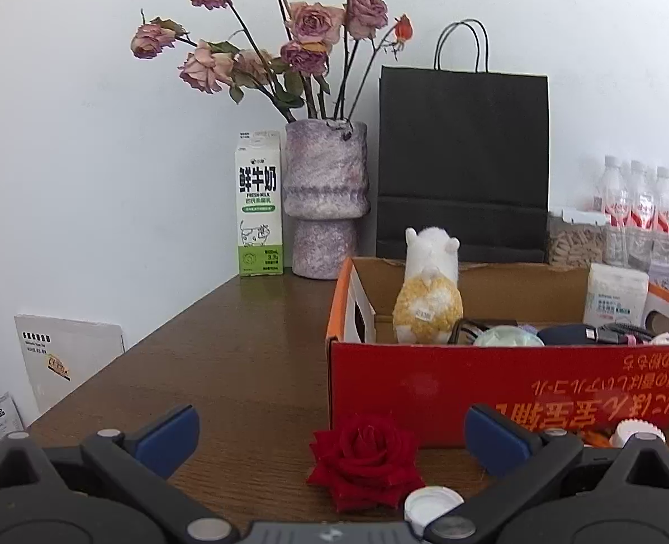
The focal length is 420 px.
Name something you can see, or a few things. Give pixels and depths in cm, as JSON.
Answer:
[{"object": "black paper bag", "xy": [461, 165], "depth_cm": 56.4}, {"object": "milk carton", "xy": [257, 204], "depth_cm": 64.0}, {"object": "red cardboard box", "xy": [531, 377], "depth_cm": 21.1}, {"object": "plush alpaca", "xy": [428, 296], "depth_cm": 30.1}]

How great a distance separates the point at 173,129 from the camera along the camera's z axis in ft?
2.402

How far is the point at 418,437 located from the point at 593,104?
0.679 metres

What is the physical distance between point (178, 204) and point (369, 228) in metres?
0.377

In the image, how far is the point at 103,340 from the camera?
34.25 inches

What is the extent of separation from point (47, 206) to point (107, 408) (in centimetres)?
79.8

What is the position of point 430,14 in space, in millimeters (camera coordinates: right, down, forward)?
(163, -448, 611)

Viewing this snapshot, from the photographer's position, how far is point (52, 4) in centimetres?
70.2

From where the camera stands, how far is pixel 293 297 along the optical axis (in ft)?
1.785

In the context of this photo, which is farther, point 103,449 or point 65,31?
point 65,31

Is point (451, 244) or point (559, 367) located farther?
point (451, 244)

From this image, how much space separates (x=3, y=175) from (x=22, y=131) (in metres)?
0.140

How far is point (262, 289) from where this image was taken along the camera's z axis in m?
0.585

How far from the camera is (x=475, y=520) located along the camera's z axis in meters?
0.058

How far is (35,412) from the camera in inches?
39.31

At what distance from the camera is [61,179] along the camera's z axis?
2.620 ft

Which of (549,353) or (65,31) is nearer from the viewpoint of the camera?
(549,353)

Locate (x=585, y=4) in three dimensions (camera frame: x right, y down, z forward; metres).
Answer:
(0.459, -0.505, 0.549)
